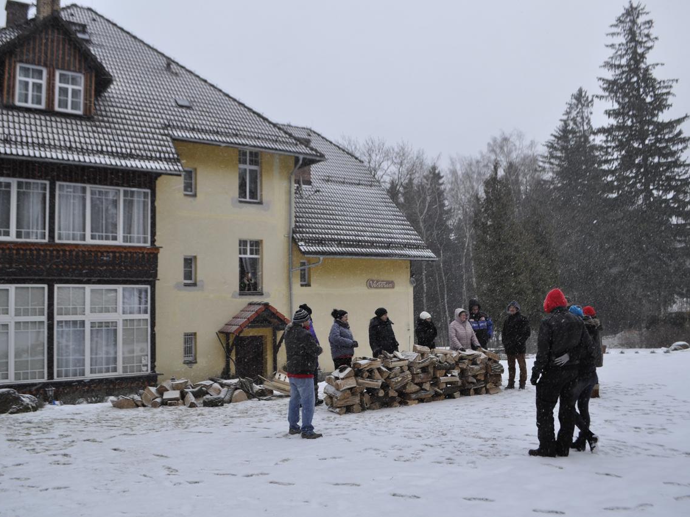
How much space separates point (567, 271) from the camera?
4077 cm

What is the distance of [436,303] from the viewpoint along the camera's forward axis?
46.7 metres

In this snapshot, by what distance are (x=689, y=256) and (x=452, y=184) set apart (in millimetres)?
18590

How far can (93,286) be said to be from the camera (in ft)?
53.9

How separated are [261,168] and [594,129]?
26907 mm

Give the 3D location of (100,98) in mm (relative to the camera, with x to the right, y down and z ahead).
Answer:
(-7077, -4638, 18444)

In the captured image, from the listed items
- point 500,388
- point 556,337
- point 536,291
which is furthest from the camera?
point 536,291

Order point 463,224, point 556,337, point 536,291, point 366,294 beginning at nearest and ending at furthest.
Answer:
point 556,337 < point 366,294 < point 536,291 < point 463,224

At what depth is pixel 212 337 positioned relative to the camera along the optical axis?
1946cm

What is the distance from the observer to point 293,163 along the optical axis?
70.6ft

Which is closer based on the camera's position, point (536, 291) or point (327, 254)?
point (327, 254)

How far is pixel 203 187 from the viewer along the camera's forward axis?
19672 millimetres

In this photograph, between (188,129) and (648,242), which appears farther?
(648,242)

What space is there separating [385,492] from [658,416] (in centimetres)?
601

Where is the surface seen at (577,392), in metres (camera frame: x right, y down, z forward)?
(2.80, 1.61, 7.78)

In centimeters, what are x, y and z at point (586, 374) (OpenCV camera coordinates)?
(296, 143, 791)

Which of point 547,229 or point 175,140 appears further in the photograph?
point 547,229

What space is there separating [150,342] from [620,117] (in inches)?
1277

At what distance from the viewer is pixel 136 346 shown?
56.1 feet

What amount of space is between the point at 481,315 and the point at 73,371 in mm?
10254

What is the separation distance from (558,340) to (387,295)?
16003 mm

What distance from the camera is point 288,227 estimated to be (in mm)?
21381

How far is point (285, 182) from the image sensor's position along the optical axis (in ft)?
70.0
